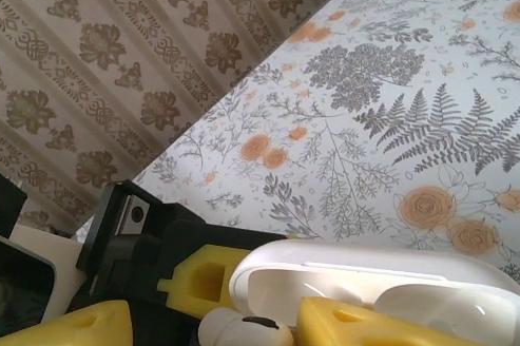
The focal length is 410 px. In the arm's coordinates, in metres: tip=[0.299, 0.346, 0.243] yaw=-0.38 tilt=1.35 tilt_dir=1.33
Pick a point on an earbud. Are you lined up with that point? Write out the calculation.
Earbud: at (242, 341)
Spot straight below the gripper: (216, 318)
Error right in the image ≈ 0.006 m
Error up in the image ≈ -0.007 m
Image right, in the arm's axes = (cos(yaw), sin(yaw)) = (cos(-0.38), sin(-0.38)) = (0.929, -0.371)
Image up, in the arm's axes = (-sin(yaw), cos(yaw)) = (0.371, 0.929)
Move = error right × image right + error up × image up = 0.006 × (0.929, -0.371) + (-0.007) × (0.371, 0.929) = (0.003, -0.009) m
Target = tip + move = (0.299, 0.346) + (0.003, -0.009) = (0.302, 0.337) m
Length of the move = √(0.003² + (-0.009)²) = 0.009 m
Lined up (within 0.02 m)? 0.009 < 0.02, so yes
